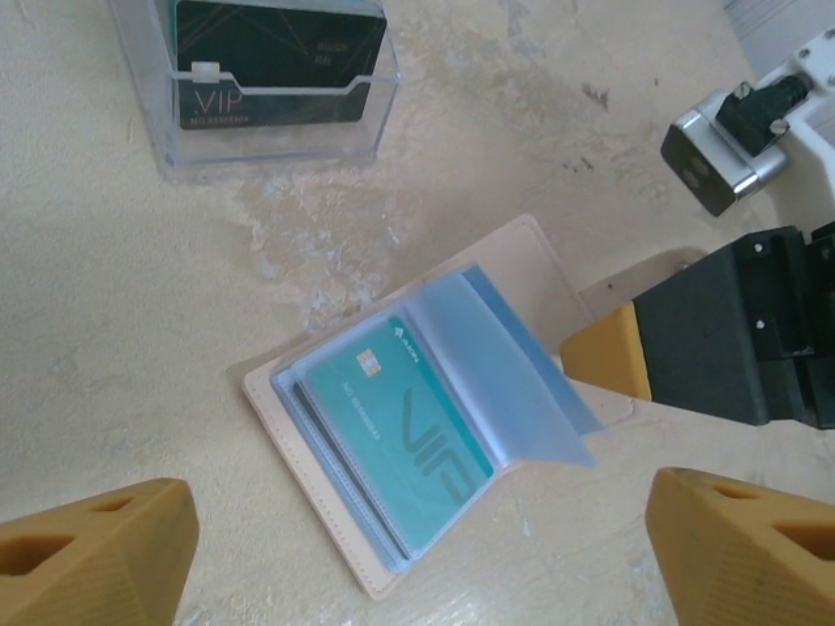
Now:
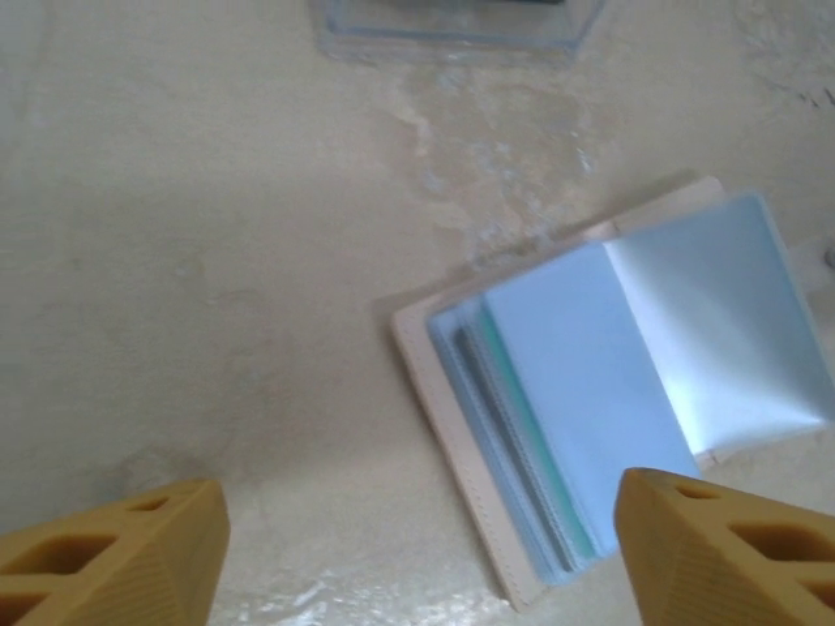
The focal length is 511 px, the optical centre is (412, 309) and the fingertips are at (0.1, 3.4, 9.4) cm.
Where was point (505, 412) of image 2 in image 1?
[338, 444]
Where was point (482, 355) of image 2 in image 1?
[314, 402]
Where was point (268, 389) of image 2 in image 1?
[142, 453]
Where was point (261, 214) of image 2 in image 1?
[123, 313]
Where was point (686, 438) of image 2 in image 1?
[493, 451]
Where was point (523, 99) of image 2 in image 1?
[338, 195]
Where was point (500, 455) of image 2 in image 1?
[341, 477]
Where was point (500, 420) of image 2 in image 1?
[337, 450]
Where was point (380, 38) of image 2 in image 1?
[212, 164]
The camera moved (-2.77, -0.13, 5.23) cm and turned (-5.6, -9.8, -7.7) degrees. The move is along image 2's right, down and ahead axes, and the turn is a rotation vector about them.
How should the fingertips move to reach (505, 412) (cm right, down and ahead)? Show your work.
Match in image 1: (338, 444)
Lens distortion: small
With the camera's turn undone = (338, 444) rotated by (5.6, 9.8, 7.7) degrees = (413, 386)
Parallax in x = 413 - 505 = -92 px
Pixels from centre = 413 - 412 = 1 px
Depth = (focal length · move right - pixels from centre · move ahead) / parallax = (511 · (-2.77) - 1 · 5.23) / (-92) = (-1415.47 - 5.23) / (-92) = -1420.7 / (-92) = 15.4 cm
Right of the camera = (x - centre x) · depth / focal length = (505 - 412) · 15.4 / 511 = 2.8 cm
Down from the camera = (y - centre y) · depth / focal length = (412 - 309) · 15.4 / 511 = 3.1 cm
Offset = (right, down, depth) - fingertips = (2.8, 3.1, 15.4) - (0.1, 3.4, 9.4) = (2.7, -0.3, 6.0) cm
Between the fingers? no
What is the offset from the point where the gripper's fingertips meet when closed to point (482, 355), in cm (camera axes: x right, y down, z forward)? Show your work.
Match in image 1: (314, 402)
Lens distortion: small
With the camera's turn undone = (314, 402) rotated by (5.6, 9.8, 7.7) degrees = (395, 342)
Parallax in x = 395 - 482 = -87 px
Pixels from centre = 395 - 412 = -17 px
Depth = (focal length · move right - pixels from centre · move ahead) / parallax = (511 · (-2.77) - (-17) · 5.23) / (-87) = (-1415.47 - (-88.91)) / (-87) = -1326.56 / (-87) = 15.2 cm
Right of the camera = (x - centre x) · depth / focal length = (482 - 412) · 15.2 / 511 = 2.1 cm
Down from the camera = (y - centre y) · depth / focal length = (355 - 309) · 15.2 / 511 = 1.4 cm
Offset = (right, down, depth) - fingertips = (2.1, 1.4, 15.2) - (0.1, 3.4, 9.4) = (2.0, -2.0, 5.8) cm
Between the fingers? no
